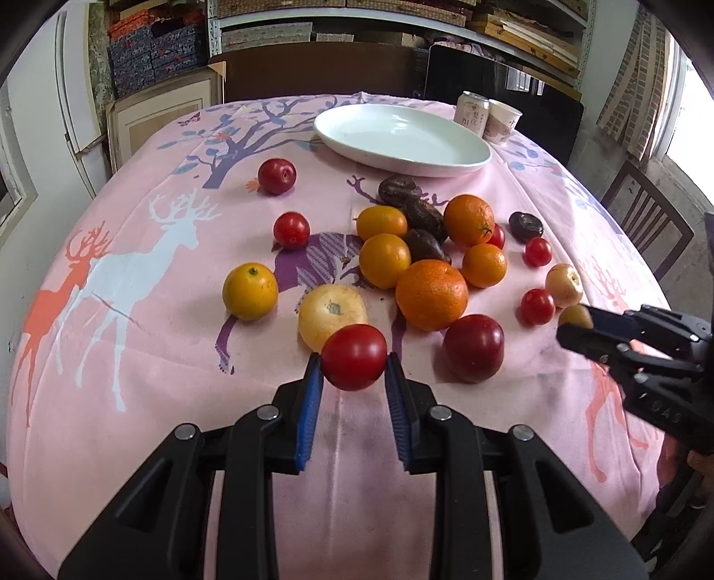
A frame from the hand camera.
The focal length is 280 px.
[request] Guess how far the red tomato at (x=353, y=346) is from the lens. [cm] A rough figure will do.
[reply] 11 cm
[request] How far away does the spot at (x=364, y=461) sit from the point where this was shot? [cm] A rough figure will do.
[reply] 13 cm
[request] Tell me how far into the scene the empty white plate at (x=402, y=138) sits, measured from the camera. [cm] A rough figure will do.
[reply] 37 cm
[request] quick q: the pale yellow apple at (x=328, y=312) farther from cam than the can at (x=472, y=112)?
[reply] No
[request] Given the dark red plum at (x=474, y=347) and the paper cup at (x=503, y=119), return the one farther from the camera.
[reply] The paper cup
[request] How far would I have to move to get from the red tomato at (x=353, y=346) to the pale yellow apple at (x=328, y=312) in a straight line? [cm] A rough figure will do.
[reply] 4 cm
